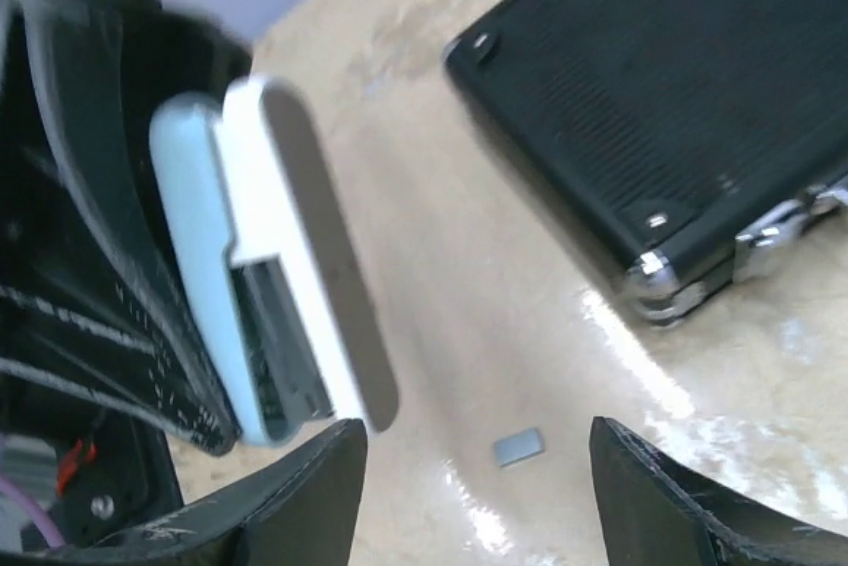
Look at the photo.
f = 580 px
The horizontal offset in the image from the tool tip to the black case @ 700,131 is 99 millimetres right.
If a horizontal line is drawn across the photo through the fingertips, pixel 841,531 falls below it.
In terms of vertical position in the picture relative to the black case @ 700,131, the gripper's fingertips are further down.
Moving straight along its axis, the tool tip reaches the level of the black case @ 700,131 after 159 millimetres.
